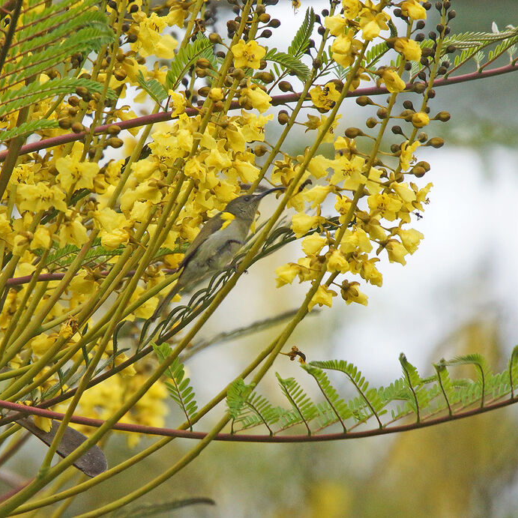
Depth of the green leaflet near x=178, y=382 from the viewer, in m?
I'd say 0.580 m.
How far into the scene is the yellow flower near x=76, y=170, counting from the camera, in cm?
52.8 cm, roughly.
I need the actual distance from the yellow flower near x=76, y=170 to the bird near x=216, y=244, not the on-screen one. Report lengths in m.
Around 0.114 m, point to point.
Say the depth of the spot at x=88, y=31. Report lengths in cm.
The depth is 49.7 cm.
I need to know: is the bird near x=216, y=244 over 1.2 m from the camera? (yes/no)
no
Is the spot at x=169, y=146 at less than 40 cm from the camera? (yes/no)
no
